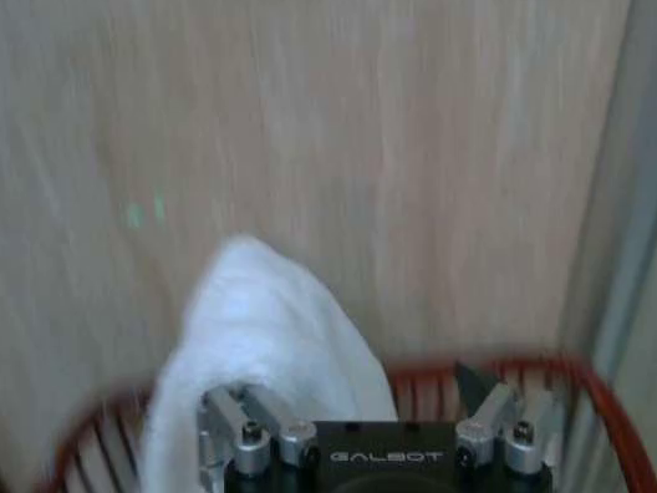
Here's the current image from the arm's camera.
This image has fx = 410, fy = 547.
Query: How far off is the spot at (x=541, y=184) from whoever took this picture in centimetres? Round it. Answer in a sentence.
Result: In this image, the depth of the spot at (x=541, y=184) is roughly 26cm.
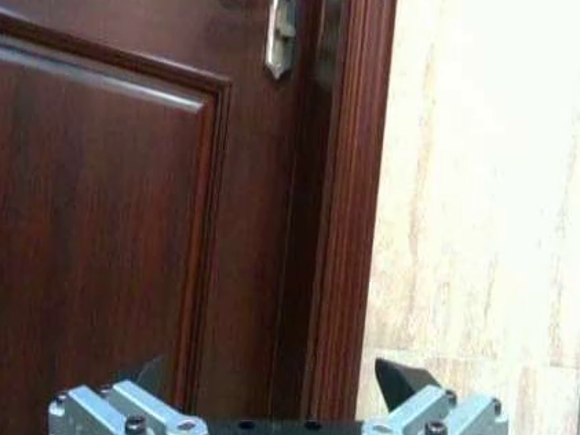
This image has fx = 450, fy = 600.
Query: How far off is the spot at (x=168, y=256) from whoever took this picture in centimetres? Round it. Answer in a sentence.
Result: In this image, the depth of the spot at (x=168, y=256) is roughly 62cm.
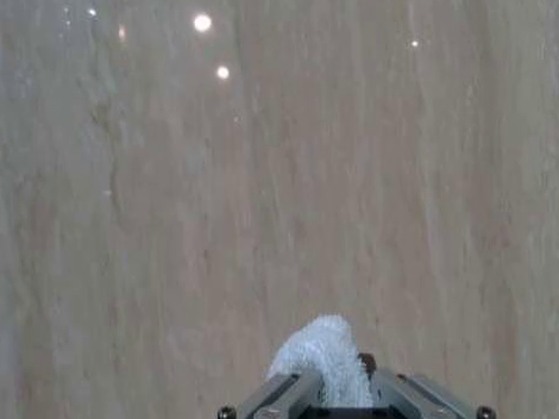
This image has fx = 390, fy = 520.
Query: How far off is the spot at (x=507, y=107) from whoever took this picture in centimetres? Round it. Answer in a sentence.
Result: In this image, the depth of the spot at (x=507, y=107) is roughly 26cm.
